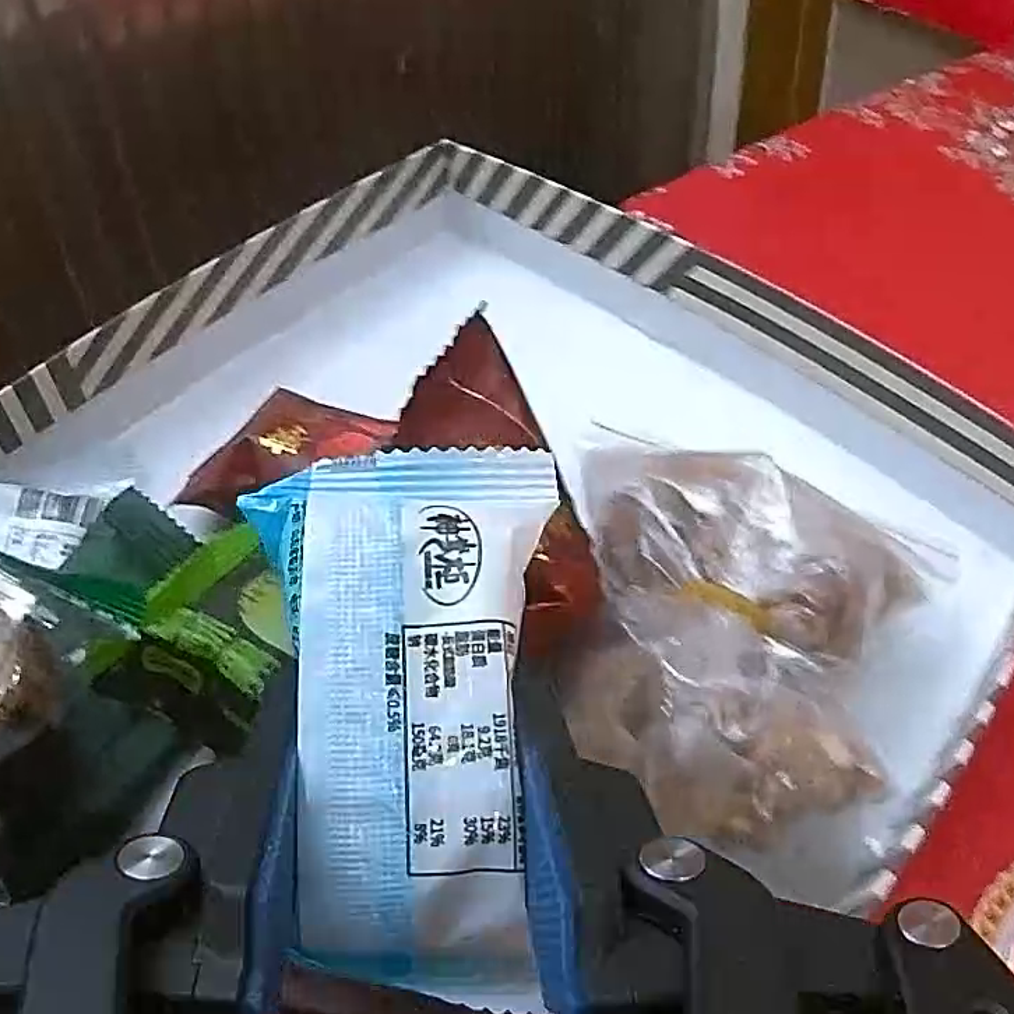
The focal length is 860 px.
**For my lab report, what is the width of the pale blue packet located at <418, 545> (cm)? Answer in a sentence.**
From the image, the width of the pale blue packet located at <418, 545> is estimated at 2.7 cm.

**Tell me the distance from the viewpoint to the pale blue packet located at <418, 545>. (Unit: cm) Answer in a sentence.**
The pale blue packet located at <418, 545> is at a depth of 11.6 cm.

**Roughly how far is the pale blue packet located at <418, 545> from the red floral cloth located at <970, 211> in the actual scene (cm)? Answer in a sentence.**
The estimated distance from the red floral cloth located at <970, 211> to the pale blue packet located at <418, 545> is 33.1 cm.

